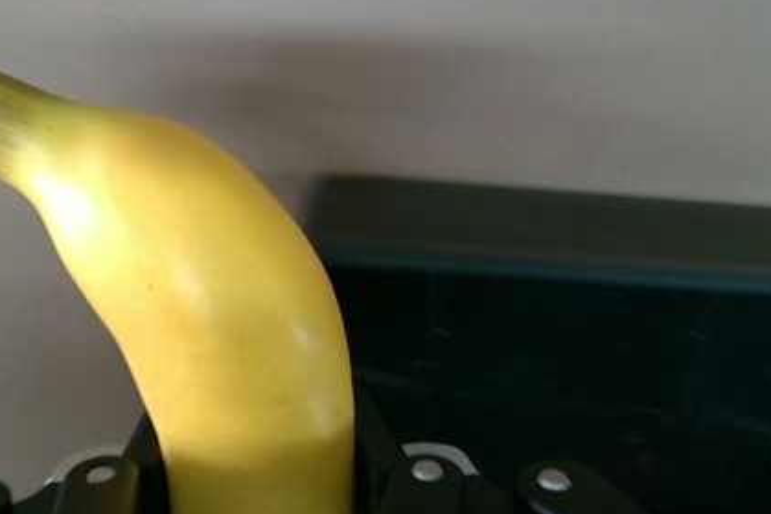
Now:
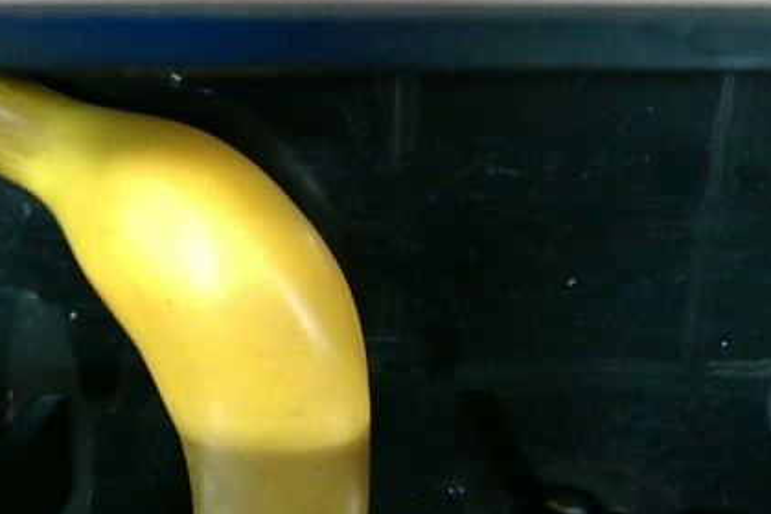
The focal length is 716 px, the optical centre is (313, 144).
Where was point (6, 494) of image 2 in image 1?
on the gripper
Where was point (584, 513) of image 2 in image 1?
on the gripper
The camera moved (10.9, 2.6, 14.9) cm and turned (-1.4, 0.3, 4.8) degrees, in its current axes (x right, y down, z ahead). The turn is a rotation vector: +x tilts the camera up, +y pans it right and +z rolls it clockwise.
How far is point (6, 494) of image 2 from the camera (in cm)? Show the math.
Same point in image 1: it moves with the camera, so can't triangulate
Depth by eye ≈ 11.8 cm
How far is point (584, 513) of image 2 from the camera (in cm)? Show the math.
Same point in image 1: it moves with the camera, so can't triangulate
Depth by eye ≈ 10.4 cm
